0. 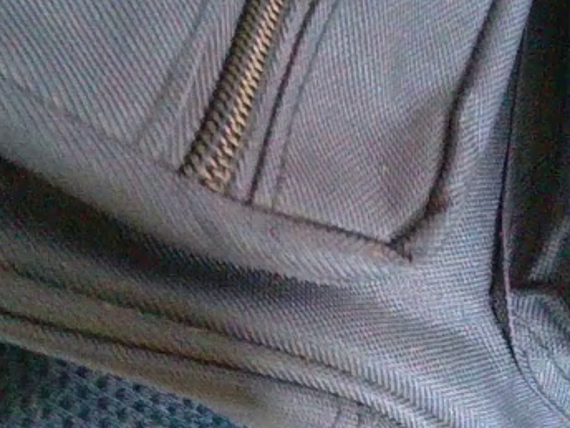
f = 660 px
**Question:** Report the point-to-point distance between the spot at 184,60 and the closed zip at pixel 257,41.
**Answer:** 1.4 cm

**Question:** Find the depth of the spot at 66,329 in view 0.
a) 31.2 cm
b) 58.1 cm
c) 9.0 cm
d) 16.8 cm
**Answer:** c) 9.0 cm

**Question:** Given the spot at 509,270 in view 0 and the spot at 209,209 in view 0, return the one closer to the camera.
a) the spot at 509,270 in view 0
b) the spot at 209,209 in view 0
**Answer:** b) the spot at 209,209 in view 0

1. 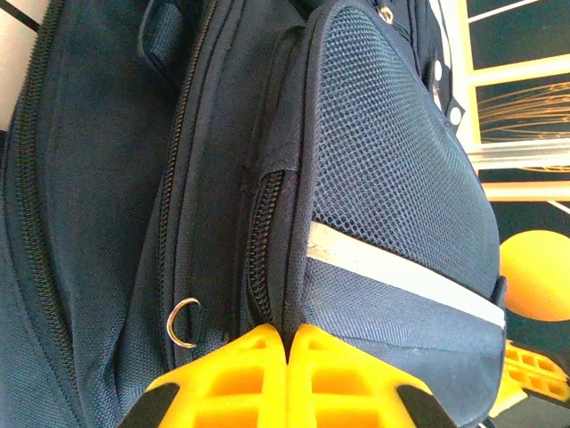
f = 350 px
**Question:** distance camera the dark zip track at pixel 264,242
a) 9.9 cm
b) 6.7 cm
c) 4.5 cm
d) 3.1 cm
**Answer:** a) 9.9 cm

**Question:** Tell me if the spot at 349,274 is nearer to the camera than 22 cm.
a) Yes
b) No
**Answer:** a) Yes

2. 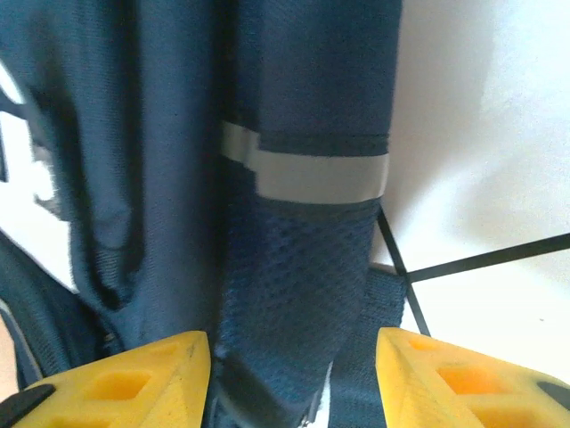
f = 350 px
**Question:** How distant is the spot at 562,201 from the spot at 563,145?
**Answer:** 1.5 cm

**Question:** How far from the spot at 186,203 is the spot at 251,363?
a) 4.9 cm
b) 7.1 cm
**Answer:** a) 4.9 cm

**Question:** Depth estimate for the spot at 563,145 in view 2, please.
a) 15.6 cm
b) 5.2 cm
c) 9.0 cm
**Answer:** c) 9.0 cm

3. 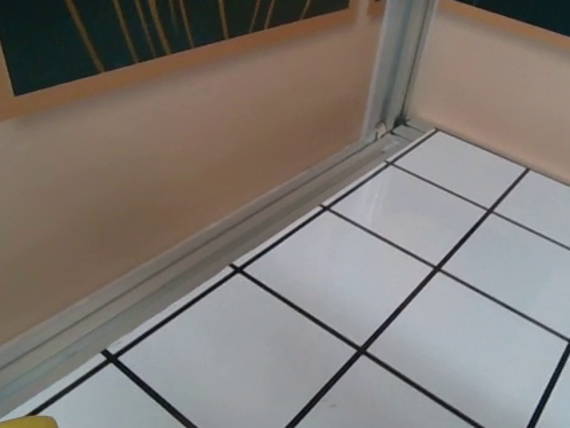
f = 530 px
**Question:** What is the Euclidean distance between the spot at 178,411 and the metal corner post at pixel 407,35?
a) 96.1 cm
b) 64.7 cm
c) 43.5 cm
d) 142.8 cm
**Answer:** c) 43.5 cm

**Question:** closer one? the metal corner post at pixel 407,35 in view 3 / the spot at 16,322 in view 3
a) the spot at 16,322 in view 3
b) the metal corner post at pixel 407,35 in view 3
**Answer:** a) the spot at 16,322 in view 3

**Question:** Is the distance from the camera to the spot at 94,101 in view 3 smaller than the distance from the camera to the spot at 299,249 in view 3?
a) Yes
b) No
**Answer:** a) Yes

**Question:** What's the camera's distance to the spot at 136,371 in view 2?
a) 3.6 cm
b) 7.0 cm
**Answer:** b) 7.0 cm

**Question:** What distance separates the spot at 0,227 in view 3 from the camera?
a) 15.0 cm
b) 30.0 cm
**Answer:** b) 30.0 cm

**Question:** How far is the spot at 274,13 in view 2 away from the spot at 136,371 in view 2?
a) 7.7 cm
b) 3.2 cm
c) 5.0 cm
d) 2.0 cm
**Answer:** a) 7.7 cm

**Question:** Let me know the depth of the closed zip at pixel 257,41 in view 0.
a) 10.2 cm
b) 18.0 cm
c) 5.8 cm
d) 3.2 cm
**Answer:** a) 10.2 cm

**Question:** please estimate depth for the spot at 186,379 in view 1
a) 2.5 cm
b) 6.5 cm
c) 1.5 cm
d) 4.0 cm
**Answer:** b) 6.5 cm

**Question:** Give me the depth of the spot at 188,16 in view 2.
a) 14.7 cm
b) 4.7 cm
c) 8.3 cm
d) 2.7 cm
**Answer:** c) 8.3 cm

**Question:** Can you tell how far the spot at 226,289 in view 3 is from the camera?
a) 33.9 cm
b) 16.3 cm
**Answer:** a) 33.9 cm

